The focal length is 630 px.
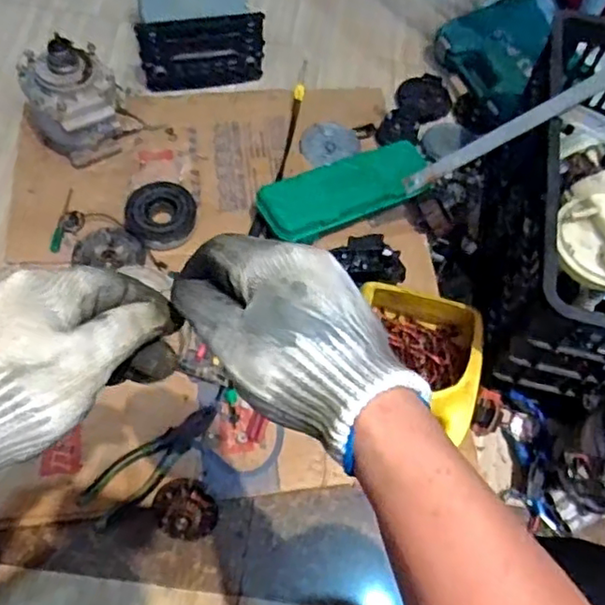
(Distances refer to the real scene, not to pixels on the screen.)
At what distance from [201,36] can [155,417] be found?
65.8cm

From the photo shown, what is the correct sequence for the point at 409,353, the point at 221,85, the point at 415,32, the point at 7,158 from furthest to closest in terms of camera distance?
the point at 415,32 → the point at 221,85 → the point at 7,158 → the point at 409,353

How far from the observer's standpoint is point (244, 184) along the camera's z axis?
102.4cm

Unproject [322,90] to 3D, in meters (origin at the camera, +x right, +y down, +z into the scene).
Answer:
(0.037, -0.392, 1.157)

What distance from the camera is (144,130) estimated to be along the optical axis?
3.518 ft

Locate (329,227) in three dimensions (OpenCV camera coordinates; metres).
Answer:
(0.040, -0.112, 0.932)

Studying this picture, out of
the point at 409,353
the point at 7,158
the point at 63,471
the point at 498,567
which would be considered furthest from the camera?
the point at 7,158

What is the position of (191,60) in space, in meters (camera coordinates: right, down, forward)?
(-0.194, -0.423, 1.095)

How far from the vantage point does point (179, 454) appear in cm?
80.2

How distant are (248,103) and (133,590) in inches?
31.18

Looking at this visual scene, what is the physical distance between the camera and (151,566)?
74.9cm

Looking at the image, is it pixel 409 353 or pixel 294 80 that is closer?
pixel 409 353

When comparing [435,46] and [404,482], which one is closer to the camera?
[404,482]

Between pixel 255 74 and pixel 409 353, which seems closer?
pixel 409 353

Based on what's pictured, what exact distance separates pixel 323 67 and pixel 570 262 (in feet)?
2.211

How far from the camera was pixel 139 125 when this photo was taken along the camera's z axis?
42.37 inches

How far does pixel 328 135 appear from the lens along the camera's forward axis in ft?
3.543

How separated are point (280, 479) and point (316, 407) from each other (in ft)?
1.838

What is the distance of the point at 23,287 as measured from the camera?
0.295m

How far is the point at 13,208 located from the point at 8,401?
79.4 centimetres

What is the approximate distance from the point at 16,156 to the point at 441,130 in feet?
2.384

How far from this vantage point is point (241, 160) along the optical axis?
3.429 ft

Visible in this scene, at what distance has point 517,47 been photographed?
1114mm
